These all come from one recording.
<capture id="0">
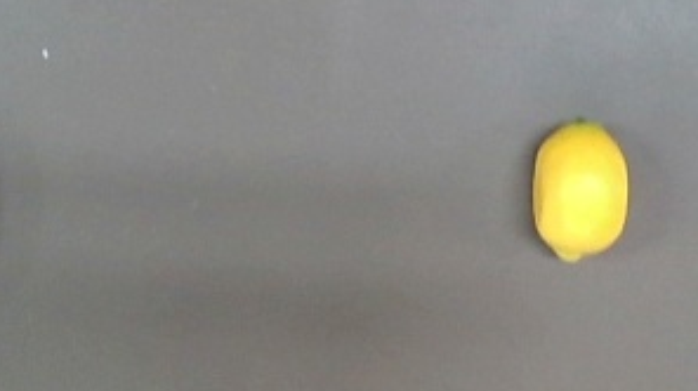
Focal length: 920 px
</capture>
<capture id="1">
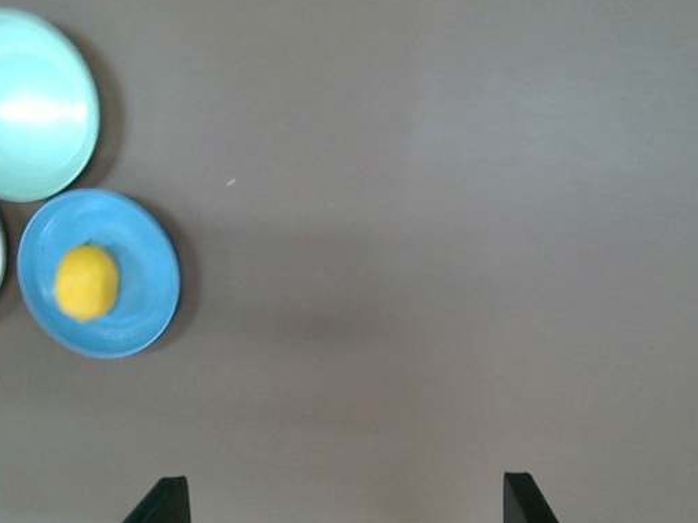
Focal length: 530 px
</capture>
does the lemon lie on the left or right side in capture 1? Left
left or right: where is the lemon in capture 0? Right
